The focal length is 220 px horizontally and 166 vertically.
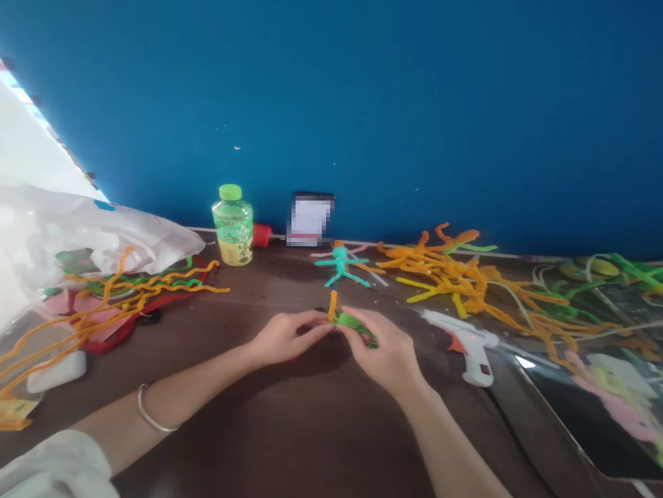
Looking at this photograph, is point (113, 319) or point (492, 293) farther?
point (492, 293)

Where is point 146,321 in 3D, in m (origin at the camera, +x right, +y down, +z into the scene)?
(-0.281, 0.151, 0.280)

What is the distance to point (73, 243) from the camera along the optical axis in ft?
0.799

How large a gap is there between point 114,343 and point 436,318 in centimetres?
50.5

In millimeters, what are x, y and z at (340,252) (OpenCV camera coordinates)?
(16, 9, 483)

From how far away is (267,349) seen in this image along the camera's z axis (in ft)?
0.820

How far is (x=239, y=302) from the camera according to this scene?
357mm

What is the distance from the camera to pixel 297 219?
1.564ft

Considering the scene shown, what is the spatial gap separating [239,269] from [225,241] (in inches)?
3.92

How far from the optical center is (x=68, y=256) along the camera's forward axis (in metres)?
0.259

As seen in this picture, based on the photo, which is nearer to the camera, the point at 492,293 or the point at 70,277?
the point at 70,277

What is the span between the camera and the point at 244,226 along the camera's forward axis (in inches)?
12.59

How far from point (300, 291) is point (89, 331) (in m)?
0.338

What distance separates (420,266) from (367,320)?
23.3 cm

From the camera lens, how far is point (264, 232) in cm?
44.1

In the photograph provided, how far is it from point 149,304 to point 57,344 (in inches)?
4.80

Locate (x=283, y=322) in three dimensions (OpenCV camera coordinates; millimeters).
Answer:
(-62, 128, 281)

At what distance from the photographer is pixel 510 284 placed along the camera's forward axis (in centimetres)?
54.1

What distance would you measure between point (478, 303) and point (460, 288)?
1.59 inches

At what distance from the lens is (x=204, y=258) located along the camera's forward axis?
40.3 centimetres
